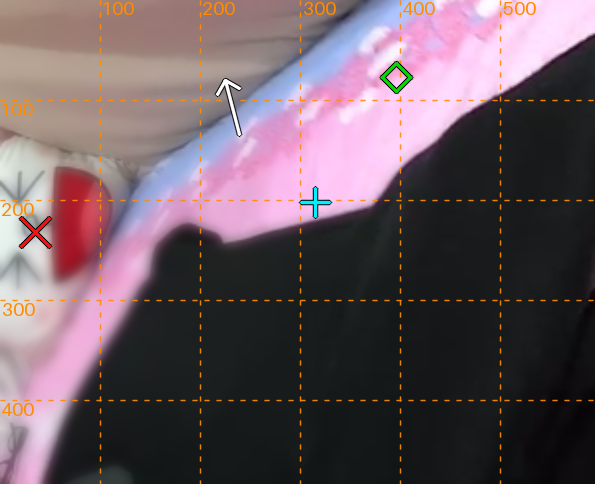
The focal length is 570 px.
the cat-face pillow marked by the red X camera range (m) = 0.873
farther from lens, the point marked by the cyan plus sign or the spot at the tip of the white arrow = spot at the tip of the white arrow
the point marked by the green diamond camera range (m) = 0.401
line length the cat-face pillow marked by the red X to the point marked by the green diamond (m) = 0.695
